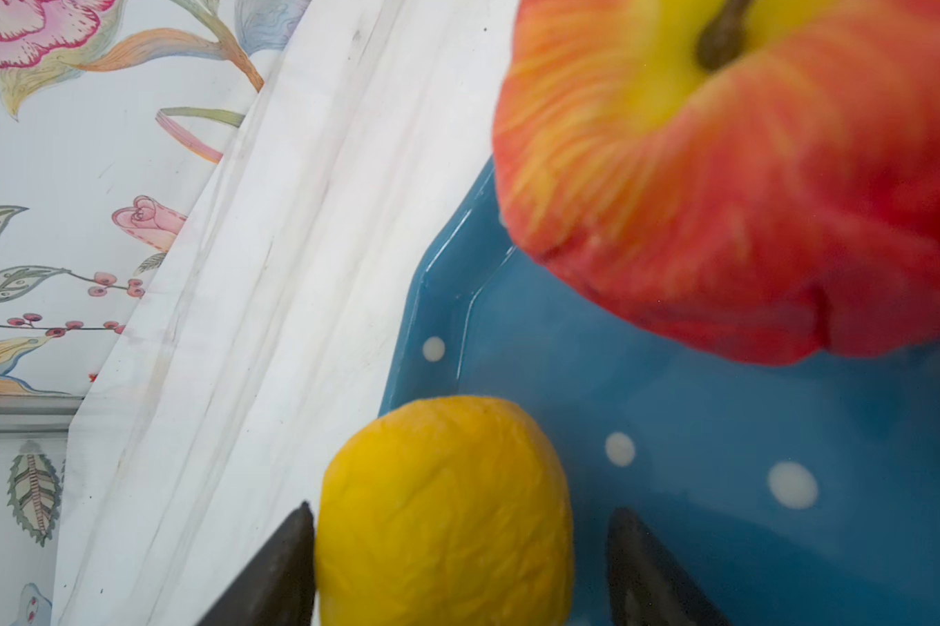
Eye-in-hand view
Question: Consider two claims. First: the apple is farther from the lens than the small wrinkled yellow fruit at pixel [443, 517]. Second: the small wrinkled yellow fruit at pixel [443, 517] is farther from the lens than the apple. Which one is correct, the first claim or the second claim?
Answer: the second claim

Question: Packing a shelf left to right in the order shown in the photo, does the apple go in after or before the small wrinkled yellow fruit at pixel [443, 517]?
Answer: after

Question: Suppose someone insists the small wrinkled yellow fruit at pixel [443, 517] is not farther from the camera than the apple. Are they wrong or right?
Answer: wrong

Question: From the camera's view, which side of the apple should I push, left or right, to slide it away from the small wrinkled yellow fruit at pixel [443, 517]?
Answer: left

